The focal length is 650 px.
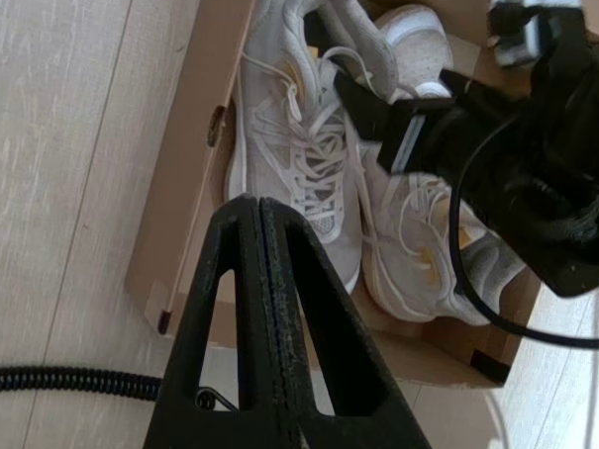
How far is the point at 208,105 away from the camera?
1.507 feet

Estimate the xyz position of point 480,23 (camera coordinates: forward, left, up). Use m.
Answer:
(0.604, -0.154, 0.176)

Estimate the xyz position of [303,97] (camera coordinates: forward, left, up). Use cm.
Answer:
(46.0, 0.0, 8.8)

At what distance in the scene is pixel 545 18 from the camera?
14.16 inches

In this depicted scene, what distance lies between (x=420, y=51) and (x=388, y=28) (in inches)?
1.34

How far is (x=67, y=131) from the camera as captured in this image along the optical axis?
51.1cm

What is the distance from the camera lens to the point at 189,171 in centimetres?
46.4

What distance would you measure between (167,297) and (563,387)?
1.894 feet

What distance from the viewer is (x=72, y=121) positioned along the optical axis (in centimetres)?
51.1

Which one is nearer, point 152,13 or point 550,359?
point 152,13

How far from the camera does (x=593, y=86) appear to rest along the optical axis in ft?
1.103

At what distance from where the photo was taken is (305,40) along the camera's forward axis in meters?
0.493

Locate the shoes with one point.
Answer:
(295, 150)

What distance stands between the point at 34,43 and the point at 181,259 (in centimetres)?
21.1

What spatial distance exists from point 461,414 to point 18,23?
619 millimetres

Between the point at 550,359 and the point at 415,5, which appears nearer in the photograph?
the point at 415,5

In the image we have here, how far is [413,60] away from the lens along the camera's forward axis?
1.881 ft
